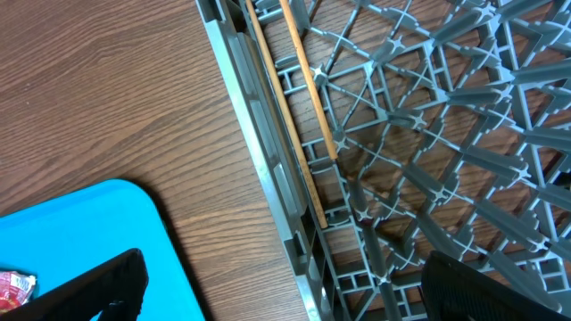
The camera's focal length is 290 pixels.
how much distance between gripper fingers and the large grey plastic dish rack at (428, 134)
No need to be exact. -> 23 cm
